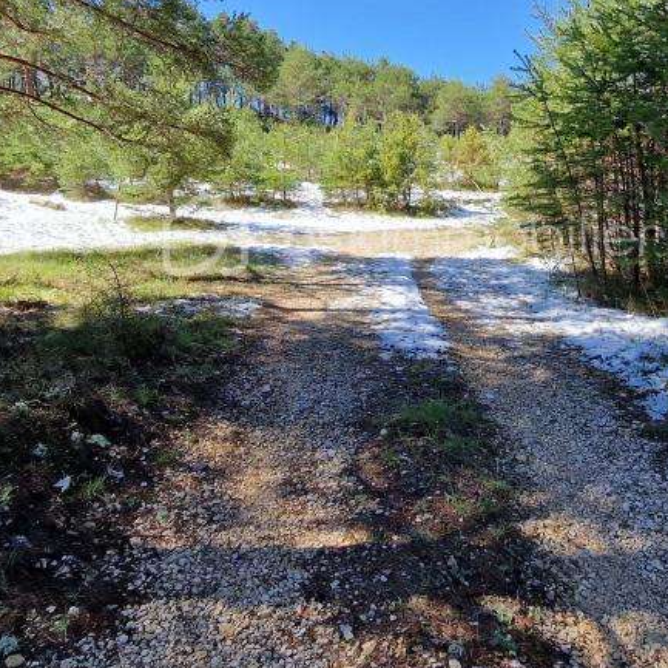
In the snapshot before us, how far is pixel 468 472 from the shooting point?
197 inches

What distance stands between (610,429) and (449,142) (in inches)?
1816

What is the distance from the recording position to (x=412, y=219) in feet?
109

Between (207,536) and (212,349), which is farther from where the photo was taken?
(212,349)

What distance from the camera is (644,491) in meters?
4.52

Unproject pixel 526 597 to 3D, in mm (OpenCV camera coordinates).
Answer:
(1325, 1681, 3667)

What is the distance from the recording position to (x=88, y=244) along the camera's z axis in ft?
55.3

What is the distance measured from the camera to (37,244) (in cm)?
1638

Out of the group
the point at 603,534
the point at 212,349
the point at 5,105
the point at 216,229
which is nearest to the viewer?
the point at 603,534

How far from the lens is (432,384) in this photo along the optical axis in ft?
22.2

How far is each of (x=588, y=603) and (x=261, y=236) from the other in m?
20.8

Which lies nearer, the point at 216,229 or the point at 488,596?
the point at 488,596

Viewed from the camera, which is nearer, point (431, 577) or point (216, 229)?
point (431, 577)

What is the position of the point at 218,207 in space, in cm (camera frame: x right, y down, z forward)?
(-687, -827, 3242)

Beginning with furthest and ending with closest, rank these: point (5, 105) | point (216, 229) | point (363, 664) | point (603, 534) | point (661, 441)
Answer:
point (216, 229) → point (5, 105) → point (661, 441) → point (603, 534) → point (363, 664)

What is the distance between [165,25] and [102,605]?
7.96 m

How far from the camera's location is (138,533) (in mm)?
4488

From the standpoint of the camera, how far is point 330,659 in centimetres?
338

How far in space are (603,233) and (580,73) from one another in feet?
13.5

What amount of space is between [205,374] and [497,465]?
3815mm

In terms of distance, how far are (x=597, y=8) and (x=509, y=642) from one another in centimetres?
1247

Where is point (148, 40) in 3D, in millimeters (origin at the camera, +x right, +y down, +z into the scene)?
(-2994, -4894, 8235)

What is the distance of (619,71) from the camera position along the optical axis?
23.0ft
